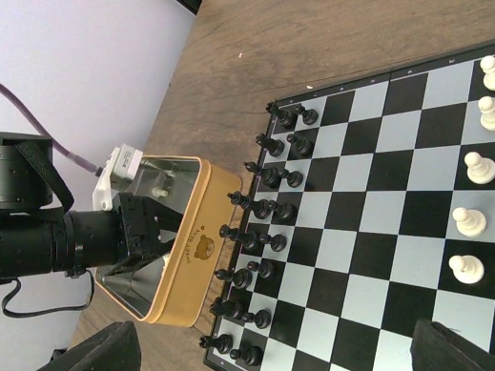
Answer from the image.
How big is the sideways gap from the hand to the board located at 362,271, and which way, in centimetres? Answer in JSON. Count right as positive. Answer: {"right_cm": 6.3}
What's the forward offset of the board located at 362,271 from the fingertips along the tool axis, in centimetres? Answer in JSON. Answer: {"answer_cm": 14.9}
